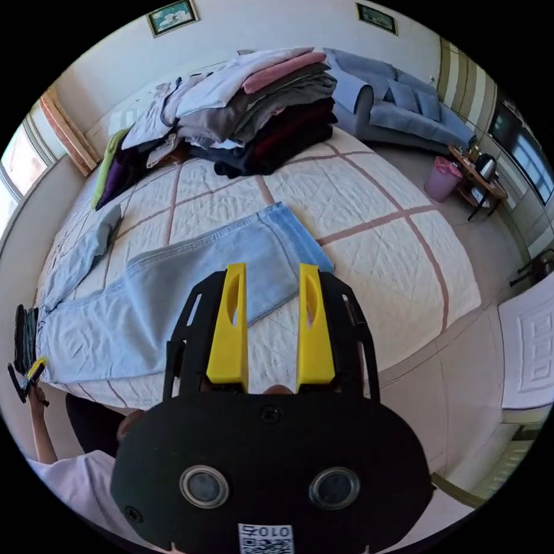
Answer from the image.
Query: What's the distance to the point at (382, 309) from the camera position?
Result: 0.147 meters
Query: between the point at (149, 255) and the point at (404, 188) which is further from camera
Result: the point at (404, 188)
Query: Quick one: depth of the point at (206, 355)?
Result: 0.063 meters
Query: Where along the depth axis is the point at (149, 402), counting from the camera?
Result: 0.143 meters
